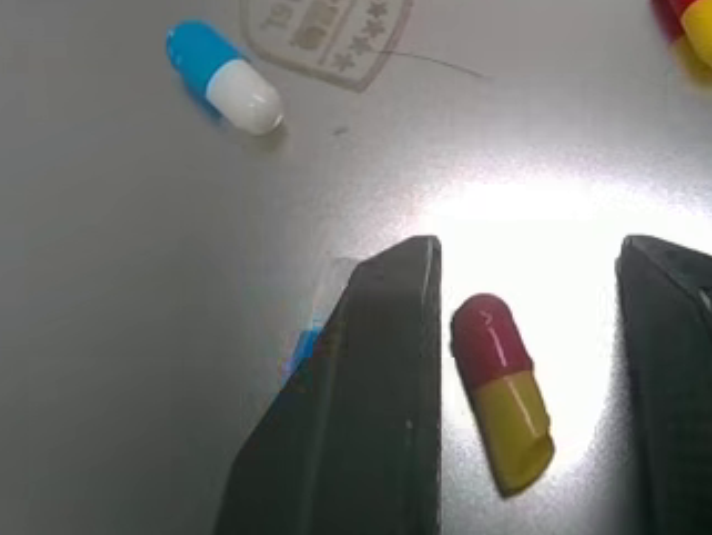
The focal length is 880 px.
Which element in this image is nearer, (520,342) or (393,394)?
(393,394)

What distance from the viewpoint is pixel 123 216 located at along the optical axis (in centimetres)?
11.4

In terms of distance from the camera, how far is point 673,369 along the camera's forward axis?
81 millimetres

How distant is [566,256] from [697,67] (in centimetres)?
3.2

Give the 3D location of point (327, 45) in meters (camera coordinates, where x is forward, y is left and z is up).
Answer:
(0.119, 0.004, 0.030)

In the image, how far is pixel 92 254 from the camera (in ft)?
0.369

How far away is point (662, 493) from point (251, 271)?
0.174 ft

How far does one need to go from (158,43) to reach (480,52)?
1.76 inches

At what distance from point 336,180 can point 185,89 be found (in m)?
0.025

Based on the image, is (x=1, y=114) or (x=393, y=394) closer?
(x=393, y=394)

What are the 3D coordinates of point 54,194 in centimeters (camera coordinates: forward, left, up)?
(11.6, 3.8, 1.0)

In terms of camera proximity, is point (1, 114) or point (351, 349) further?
point (1, 114)

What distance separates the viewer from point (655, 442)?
0.087 meters

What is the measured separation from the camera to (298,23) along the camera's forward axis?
0.396 ft

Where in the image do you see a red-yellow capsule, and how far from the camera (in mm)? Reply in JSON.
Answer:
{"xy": [504, 387], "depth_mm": 95}

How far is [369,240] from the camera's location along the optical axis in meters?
0.108

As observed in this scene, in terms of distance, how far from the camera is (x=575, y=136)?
10.8 centimetres

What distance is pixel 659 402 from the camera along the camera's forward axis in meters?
0.085
